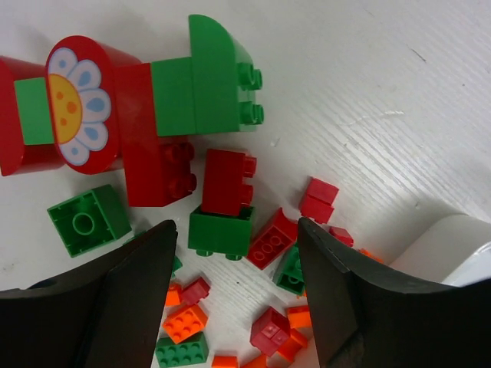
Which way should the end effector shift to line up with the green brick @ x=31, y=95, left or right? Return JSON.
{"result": "left"}
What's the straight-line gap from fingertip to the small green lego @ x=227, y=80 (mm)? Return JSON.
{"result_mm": 68}
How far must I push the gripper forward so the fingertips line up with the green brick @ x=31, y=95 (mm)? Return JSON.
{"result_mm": 47}
